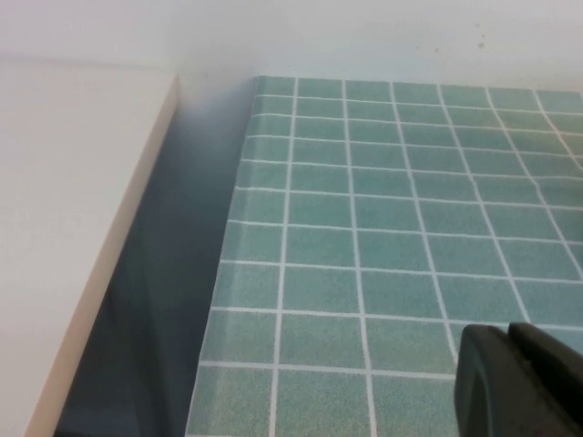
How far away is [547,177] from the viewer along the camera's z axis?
0.45 meters

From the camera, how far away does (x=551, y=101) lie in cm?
54.9

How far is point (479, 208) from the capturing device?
0.41 meters

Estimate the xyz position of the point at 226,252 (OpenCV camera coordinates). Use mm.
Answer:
(-41, 18, 358)

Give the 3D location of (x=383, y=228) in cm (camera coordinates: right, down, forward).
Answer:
(6.6, 0.2, 38.5)

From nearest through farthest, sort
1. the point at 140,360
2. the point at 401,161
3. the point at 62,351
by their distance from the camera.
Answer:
1. the point at 62,351
2. the point at 401,161
3. the point at 140,360

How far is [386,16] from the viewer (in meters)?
0.52

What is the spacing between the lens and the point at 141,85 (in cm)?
54.5

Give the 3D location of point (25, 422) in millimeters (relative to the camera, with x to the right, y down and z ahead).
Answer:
(-126, 95, 266)

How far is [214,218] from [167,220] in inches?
2.30

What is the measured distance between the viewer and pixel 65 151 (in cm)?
44.9

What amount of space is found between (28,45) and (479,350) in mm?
574

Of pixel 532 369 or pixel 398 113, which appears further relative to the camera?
pixel 398 113

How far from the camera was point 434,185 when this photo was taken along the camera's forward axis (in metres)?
0.43

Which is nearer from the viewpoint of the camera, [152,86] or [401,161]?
[401,161]

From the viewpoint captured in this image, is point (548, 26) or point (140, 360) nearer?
point (548, 26)

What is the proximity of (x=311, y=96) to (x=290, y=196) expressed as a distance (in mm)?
166

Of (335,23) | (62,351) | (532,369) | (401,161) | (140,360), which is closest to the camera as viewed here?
(532,369)

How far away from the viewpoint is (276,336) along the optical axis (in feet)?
1.01

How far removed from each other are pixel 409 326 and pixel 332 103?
0.28 meters

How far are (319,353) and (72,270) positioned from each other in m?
0.16

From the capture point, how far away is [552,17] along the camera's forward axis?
520 millimetres

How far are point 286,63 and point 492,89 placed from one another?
21.1 cm
